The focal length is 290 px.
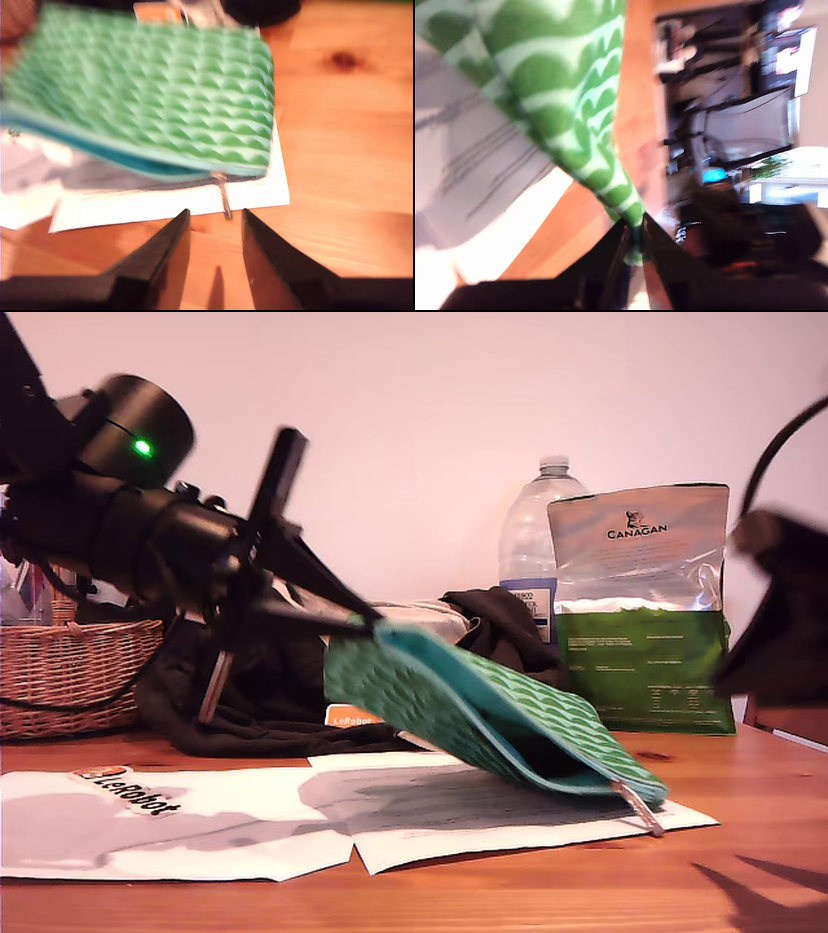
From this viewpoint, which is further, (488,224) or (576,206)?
(576,206)

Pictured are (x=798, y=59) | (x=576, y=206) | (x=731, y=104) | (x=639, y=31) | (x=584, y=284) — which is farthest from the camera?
(x=798, y=59)

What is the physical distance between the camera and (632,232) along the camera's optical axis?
11.8 centimetres

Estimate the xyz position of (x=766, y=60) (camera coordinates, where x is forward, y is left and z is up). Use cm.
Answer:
(272.7, -130.4, 91.7)

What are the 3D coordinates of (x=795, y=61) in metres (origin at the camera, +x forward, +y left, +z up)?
(2.684, -1.556, 0.886)

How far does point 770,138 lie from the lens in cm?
195.1

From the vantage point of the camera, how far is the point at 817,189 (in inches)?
136.76

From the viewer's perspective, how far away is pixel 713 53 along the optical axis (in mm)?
2856

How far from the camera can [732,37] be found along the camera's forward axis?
8.942ft

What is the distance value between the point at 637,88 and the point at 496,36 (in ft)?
1.109

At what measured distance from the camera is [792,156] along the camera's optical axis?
11.157ft

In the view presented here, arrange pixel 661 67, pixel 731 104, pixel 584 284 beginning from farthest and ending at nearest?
pixel 731 104 > pixel 661 67 > pixel 584 284

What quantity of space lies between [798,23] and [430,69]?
3.258 meters

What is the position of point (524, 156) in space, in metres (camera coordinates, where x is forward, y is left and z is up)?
(0.212, 0.074, 0.001)

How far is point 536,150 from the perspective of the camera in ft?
0.732

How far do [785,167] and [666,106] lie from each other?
1739mm

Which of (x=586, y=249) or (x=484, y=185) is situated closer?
(x=484, y=185)

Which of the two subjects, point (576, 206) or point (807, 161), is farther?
point (807, 161)

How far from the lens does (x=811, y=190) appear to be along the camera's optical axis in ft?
11.469

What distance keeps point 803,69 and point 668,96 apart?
4.142 feet

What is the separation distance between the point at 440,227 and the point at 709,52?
3052 mm

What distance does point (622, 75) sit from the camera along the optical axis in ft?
1.186

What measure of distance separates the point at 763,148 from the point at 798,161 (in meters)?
1.797
